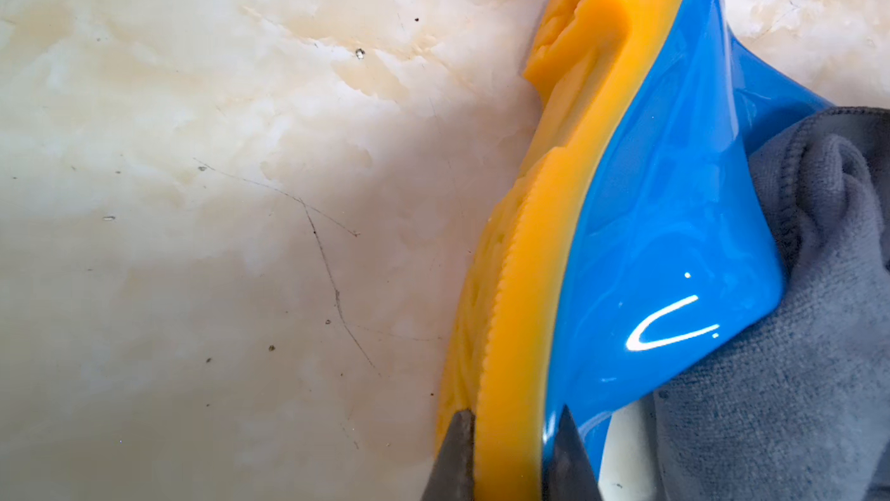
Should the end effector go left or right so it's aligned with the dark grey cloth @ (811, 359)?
Right.
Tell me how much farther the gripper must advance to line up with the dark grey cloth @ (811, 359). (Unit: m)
~0.03 meters.
